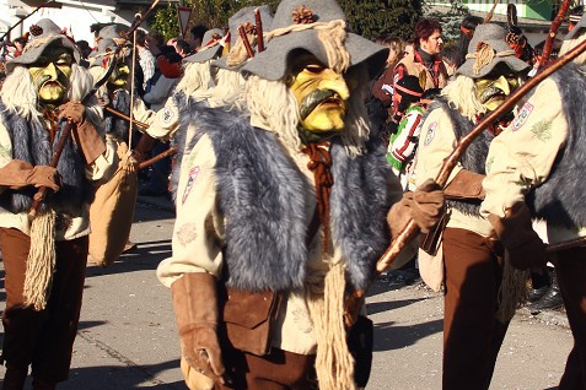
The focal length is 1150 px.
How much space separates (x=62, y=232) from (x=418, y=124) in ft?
9.85

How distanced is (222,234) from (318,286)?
362 millimetres

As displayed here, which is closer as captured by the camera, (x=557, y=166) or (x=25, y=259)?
(x=557, y=166)

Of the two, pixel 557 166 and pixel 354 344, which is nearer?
pixel 354 344

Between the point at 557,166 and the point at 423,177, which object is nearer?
the point at 557,166

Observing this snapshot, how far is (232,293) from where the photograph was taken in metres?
3.66

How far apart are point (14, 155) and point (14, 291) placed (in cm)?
72

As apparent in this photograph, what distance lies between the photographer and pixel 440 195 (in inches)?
142

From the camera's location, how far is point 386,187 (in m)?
3.87

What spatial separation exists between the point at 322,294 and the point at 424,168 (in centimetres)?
254

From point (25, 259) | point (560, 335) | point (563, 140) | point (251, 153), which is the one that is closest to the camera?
point (251, 153)

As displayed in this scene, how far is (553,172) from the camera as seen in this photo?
4.60 metres

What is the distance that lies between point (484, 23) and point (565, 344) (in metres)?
2.48

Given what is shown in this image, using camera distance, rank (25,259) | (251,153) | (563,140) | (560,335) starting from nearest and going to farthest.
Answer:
(251,153)
(563,140)
(25,259)
(560,335)

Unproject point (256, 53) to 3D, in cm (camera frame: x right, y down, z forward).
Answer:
(-13, -50, 406)

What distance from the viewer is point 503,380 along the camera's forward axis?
7.07 metres

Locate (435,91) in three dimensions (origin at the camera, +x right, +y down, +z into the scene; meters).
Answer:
(1.15, -0.84, 9.26)

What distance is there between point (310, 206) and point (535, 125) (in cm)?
130

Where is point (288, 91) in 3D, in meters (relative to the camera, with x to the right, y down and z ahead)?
(-0.02, -0.34, 3.75)

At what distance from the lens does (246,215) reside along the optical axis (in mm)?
3593

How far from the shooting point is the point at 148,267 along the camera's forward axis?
35.4 feet

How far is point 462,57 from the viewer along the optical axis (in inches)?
380

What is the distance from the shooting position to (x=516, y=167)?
455 centimetres
